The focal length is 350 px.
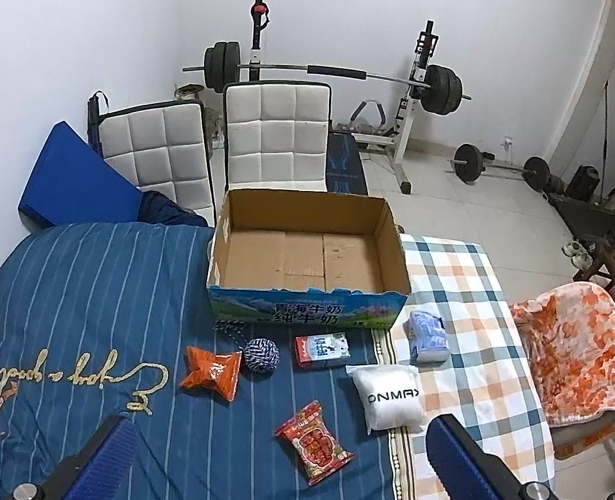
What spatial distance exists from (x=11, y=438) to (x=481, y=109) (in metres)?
3.108

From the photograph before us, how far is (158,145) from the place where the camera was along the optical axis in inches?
44.36

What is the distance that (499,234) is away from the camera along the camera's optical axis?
6.982ft

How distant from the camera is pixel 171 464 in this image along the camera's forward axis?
36.2 centimetres

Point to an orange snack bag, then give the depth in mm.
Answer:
(211, 373), 429 mm

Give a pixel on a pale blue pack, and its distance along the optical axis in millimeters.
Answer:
[427, 336], 517 millimeters

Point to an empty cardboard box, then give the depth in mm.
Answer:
(308, 249), 649 mm

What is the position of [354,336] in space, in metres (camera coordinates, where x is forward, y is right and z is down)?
(0.528, 0.073, 0.132)

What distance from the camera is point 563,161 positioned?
105.70 inches

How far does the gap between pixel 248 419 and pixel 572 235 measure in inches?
123.00

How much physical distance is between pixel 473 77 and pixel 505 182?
0.984 m

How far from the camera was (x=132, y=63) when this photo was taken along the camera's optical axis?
1.262 metres

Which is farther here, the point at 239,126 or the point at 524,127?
the point at 524,127

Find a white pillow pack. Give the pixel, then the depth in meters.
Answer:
(388, 396), 0.434 meters

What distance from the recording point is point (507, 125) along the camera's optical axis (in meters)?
2.506

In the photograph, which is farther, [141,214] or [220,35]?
[220,35]

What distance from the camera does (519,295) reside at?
5.734ft

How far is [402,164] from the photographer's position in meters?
2.536

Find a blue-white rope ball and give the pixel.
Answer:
(261, 354)

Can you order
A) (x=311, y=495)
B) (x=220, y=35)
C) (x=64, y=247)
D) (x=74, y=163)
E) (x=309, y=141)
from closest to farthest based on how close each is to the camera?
1. (x=311, y=495)
2. (x=64, y=247)
3. (x=74, y=163)
4. (x=309, y=141)
5. (x=220, y=35)

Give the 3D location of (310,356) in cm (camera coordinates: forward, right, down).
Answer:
(48.1, 0.5, 14.9)

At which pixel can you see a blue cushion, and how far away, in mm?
(70, 184), 760 mm

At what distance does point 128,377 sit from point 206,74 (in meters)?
1.888
